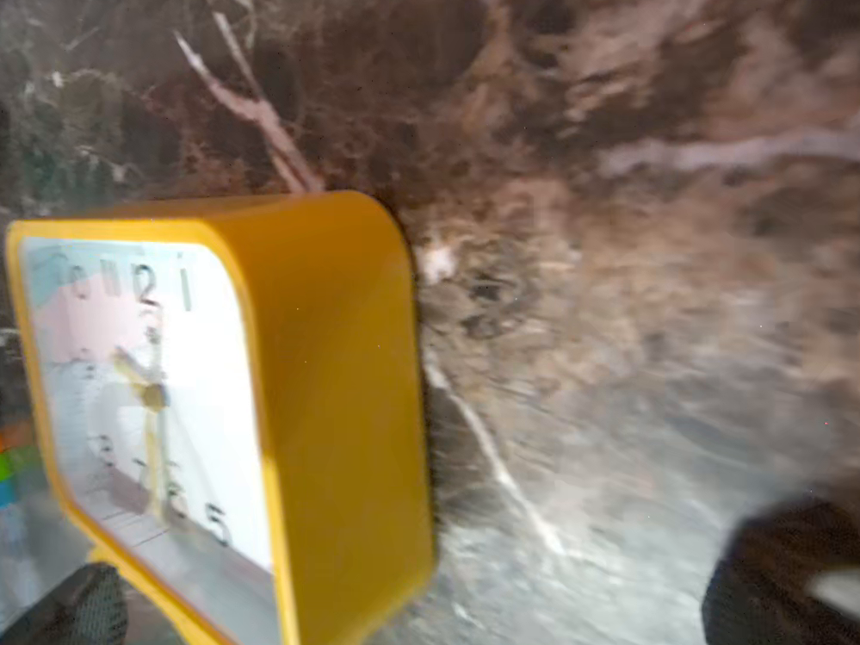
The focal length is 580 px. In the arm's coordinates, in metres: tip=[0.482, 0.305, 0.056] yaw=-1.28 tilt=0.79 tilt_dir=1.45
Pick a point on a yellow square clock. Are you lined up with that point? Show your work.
Yellow square clock: at (150, 387)
Where the gripper would land if it went straight down: (528, 498)
Error right in the picture ~ -0.102 m
Error up in the picture ~ 0.004 m
Picture right, in the arm's axes = (cos(yaw), sin(yaw)) = (cos(-1.28), sin(-1.28)) = (0.287, -0.958)
Picture up, in the arm's axes = (-sin(yaw), cos(yaw)) = (0.958, 0.287)
Move = error right * picture right + error up * picture up = -0.102 * (0.287, -0.958) + 0.004 * (0.958, 0.287) = (-0.025, 0.099) m
New position = tip + move = (0.482, 0.305) + (-0.025, 0.099) = (0.457, 0.404) m
Distance to move = sqrt((-0.025)**2 + 0.099**2) = 0.102 m
Lined up (within 0.02 m)? 0.102 >= 0.02, so no
